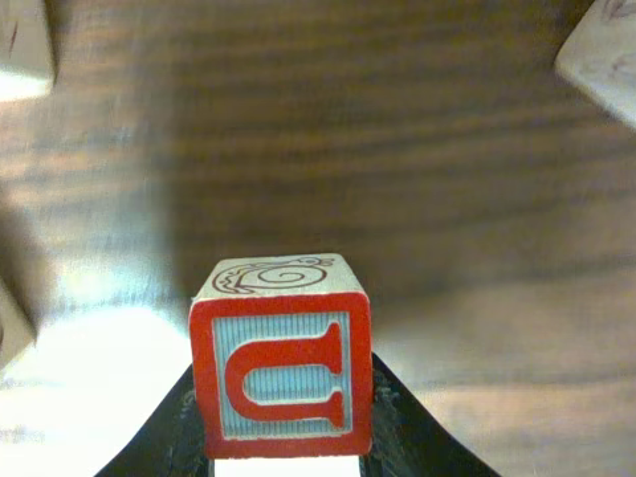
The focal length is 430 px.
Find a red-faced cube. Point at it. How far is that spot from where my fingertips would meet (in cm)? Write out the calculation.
Where the fingertips would meet: pixel (273, 394), depth ~ 9.5 cm
Red-faced cube: pixel (280, 313), depth ~ 7.2 cm
Ahead = object depth - fingertip depth = 7.2 - 9.5 = -2.3 cm
Right of the fingertips ~ 0.1 cm
Down from the fingertips ~ -2.2 cm
Total distance = sqrt(ahead**2 + right**2 + down**2) = sqrt((-2.3)**2 + 0.1**2 + (-2.2)**2) = 3.2 cm
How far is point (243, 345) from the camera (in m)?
0.073
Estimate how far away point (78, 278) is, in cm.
10.0
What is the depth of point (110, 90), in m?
0.091
